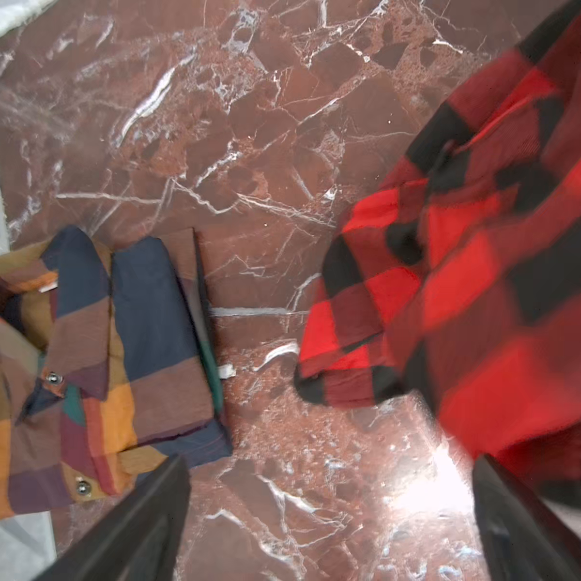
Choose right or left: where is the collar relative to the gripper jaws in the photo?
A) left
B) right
A
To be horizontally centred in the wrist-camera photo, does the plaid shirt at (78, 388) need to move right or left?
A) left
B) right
B
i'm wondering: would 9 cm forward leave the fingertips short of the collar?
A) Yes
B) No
A
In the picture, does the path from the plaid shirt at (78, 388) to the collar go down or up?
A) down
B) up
B
